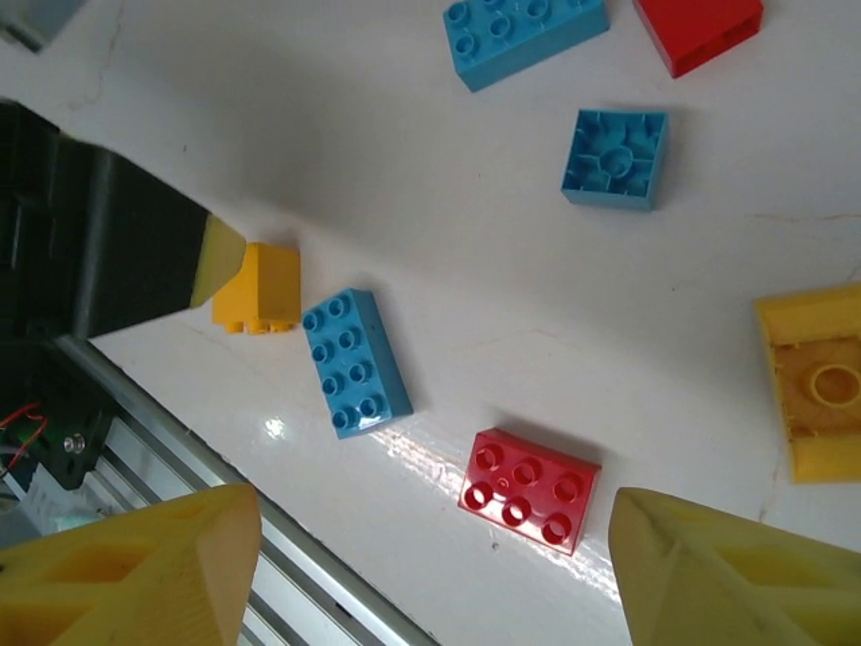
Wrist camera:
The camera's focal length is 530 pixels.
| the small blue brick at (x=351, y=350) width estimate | 35 millimeters |
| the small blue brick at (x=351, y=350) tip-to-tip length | 62 millimeters |
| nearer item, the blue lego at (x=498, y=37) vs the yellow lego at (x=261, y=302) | the blue lego |
